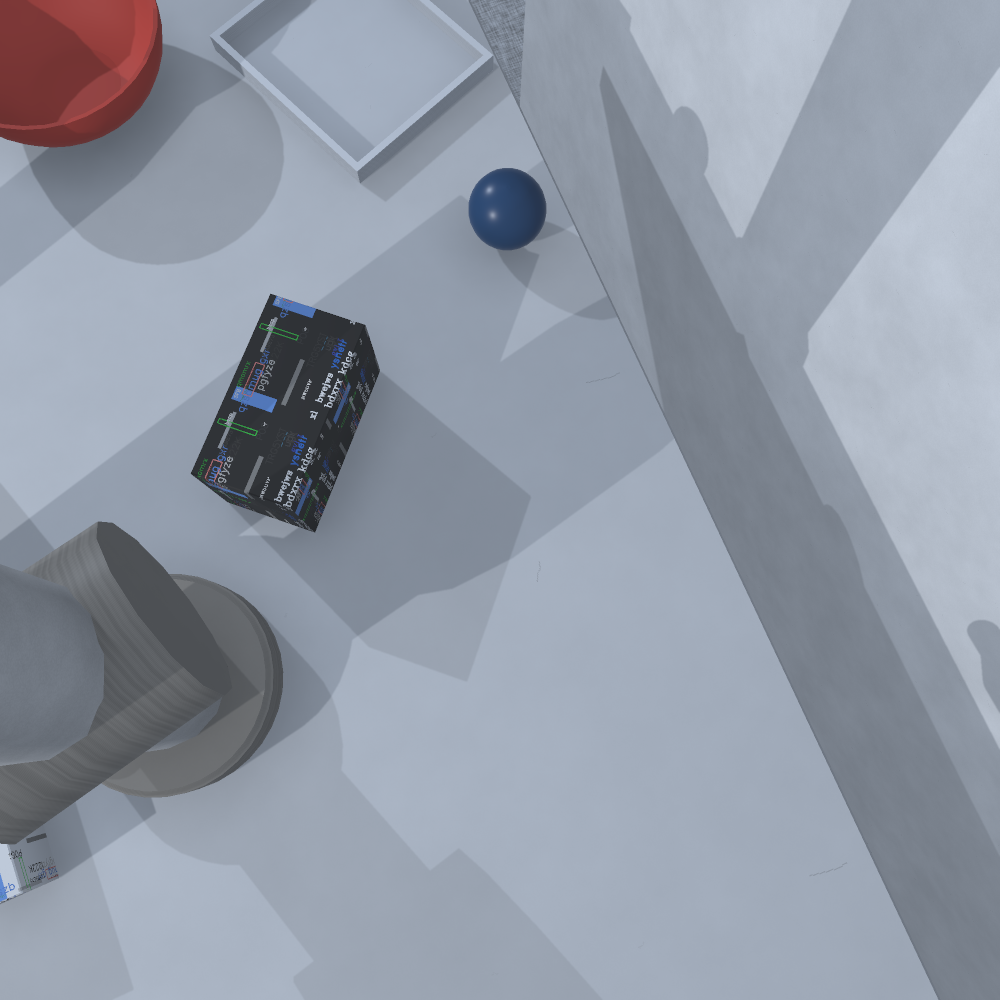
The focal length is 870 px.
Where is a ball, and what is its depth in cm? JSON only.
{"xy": [507, 209], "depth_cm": 60.0}
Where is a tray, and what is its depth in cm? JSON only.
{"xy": [354, 69], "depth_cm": 68.1}
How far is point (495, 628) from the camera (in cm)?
58.7
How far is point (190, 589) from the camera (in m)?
0.555
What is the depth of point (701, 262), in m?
0.835
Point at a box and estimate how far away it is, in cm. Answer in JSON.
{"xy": [290, 413], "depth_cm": 53.6}
